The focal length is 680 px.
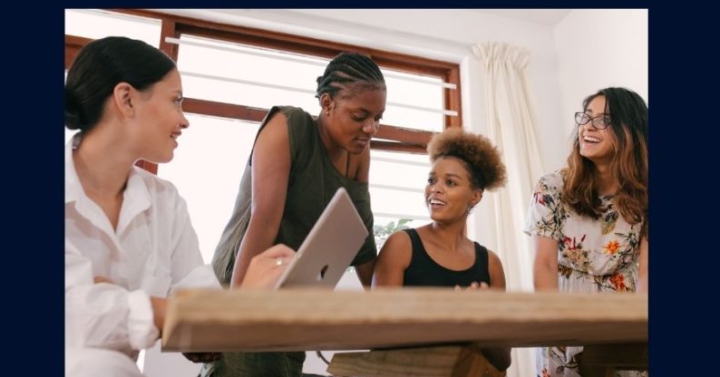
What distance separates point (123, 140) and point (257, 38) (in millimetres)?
2270

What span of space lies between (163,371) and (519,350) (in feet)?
5.14

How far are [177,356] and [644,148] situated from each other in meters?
1.62

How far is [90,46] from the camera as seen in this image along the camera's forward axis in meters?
1.13

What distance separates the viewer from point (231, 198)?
9.97 ft

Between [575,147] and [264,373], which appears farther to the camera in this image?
[575,147]

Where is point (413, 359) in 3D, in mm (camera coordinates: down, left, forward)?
(233, -74, 924)

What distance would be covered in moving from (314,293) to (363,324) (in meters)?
0.08

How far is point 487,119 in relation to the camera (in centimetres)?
351

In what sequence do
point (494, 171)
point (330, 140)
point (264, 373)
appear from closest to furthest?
point (264, 373)
point (330, 140)
point (494, 171)

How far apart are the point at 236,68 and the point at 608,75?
6.02ft

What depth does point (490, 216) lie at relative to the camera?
3363mm

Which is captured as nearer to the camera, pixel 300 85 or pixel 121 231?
pixel 121 231

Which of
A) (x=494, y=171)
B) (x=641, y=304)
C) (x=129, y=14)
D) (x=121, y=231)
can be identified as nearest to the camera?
(x=641, y=304)

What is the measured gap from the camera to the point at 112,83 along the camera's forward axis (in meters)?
1.12

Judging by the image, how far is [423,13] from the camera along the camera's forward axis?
3602mm

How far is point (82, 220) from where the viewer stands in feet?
3.33

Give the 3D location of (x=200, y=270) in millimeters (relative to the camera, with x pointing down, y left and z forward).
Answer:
(144, 278, 1188)

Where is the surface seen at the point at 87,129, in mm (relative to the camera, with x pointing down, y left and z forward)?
(-96, 441, 1102)

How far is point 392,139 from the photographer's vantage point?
11.1ft

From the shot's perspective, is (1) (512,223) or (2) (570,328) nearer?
(2) (570,328)

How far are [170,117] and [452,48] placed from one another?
2668mm

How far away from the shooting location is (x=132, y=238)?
1103 mm
